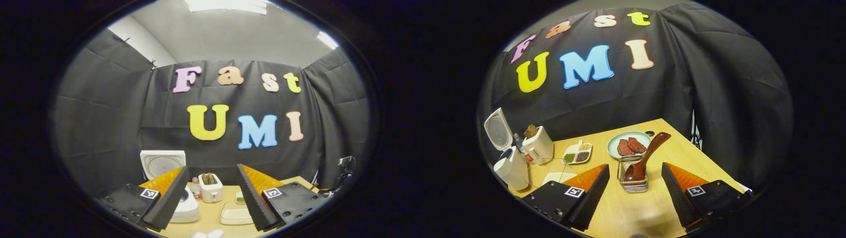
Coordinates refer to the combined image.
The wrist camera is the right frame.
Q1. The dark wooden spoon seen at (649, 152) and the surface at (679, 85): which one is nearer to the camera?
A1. In this photo, of the dark wooden spoon seen at (649, 152) and the surface at (679, 85), the one closer to the camera is the dark wooden spoon seen at (649, 152).

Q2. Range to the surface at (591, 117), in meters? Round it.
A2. Along the camera's viewing axis, the surface at (591, 117) is 0.68 meters out.

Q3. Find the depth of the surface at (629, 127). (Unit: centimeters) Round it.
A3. The range from the camera to the surface at (629, 127) is 64 centimeters.

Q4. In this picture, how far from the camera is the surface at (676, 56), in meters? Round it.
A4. The surface at (676, 56) appears at a camera distance of 0.64 meters.

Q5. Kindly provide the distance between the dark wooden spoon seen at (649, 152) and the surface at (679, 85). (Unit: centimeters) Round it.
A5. A string stretched from the dark wooden spoon seen at (649, 152) to the surface at (679, 85) would measure 68 centimeters.

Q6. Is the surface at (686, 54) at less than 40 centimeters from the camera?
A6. no

